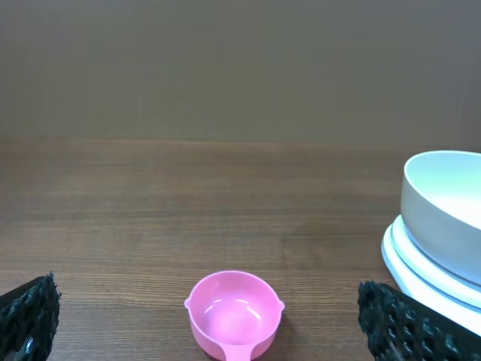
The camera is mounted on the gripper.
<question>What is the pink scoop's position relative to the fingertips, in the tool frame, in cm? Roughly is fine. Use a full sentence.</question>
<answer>In gripper coordinates, the offset from the fingertips to the pink scoop is 2 cm right, 16 cm down and 14 cm forward.</answer>
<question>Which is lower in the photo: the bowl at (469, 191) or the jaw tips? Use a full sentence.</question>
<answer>The jaw tips are lower in the photo.</answer>
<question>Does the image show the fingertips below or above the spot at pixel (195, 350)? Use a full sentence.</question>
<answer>The fingertips appear above the spot at pixel (195, 350) in the image.</answer>
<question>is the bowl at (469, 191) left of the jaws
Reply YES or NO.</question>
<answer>NO</answer>
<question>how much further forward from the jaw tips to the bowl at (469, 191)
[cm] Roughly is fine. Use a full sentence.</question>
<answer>Ignoring sideways offset, the bowl at (469, 191) is ahead of the fingertips along the gripper's axis by 25 cm.</answer>
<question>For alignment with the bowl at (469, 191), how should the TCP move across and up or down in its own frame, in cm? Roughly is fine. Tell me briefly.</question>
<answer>Go 28 cm right and 9 cm down.</answer>
